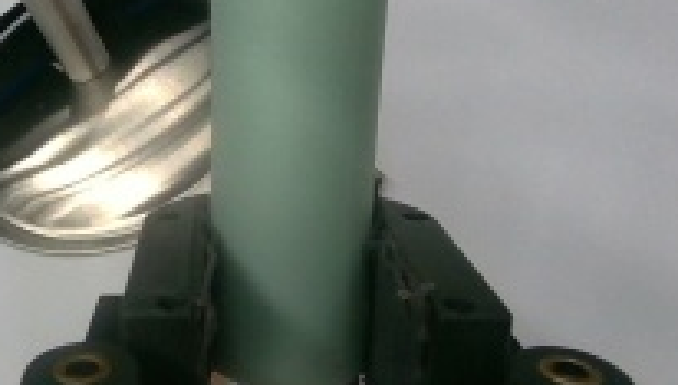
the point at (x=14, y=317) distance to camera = 23.9 cm
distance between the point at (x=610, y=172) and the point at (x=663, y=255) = 3.2 cm
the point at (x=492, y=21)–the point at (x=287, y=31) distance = 22.4 cm
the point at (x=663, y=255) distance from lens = 24.2 cm
